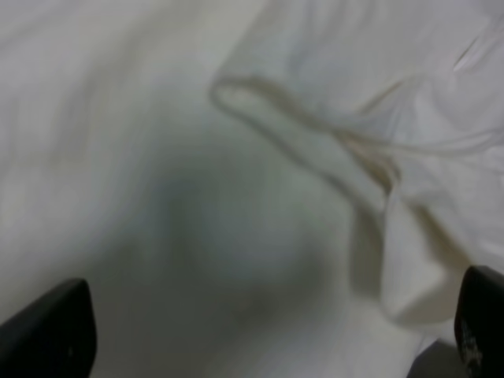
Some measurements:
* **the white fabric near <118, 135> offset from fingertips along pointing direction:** 10 centimetres
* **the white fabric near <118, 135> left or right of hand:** Left
